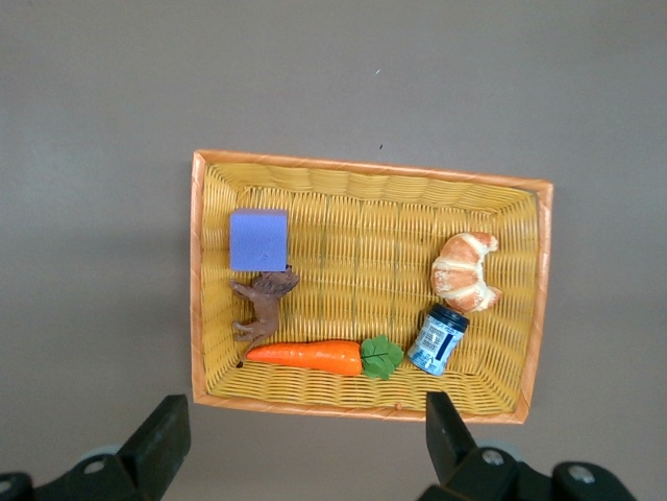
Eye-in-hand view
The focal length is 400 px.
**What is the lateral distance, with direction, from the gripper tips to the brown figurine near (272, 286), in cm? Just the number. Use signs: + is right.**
-5.9

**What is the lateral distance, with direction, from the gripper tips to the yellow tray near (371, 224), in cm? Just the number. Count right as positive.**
5.8

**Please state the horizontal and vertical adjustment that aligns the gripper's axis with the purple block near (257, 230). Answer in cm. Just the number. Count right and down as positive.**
[-6.8, -5.2]

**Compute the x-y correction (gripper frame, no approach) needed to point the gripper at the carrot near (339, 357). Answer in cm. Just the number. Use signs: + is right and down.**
[1.8, 10.2]

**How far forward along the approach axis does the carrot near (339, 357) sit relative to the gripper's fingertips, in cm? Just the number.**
30.7

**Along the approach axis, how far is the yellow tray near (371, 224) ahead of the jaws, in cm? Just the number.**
33.9

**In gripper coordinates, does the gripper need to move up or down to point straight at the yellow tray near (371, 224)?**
up

